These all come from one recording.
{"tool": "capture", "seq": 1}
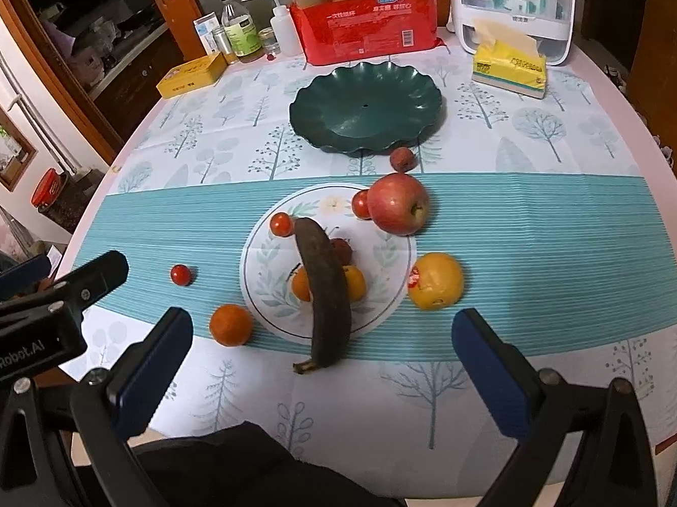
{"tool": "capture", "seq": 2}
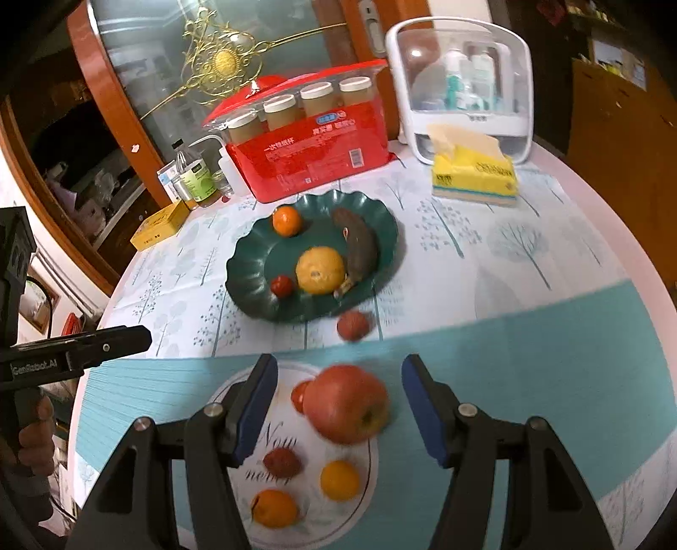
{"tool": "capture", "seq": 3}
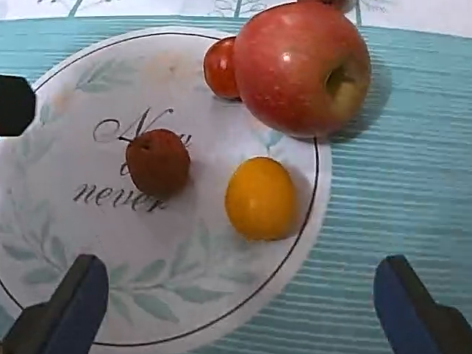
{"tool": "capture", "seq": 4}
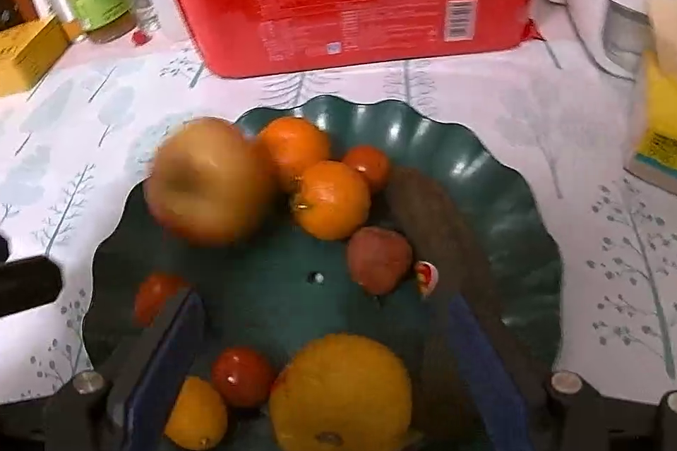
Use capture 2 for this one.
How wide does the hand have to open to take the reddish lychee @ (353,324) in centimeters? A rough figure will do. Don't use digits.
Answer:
three centimetres
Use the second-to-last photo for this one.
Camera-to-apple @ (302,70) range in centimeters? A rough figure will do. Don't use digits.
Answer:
eighteen centimetres
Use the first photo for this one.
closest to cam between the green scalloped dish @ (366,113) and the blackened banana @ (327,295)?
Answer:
the blackened banana
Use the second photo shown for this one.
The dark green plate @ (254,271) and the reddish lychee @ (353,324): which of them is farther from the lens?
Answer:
the dark green plate
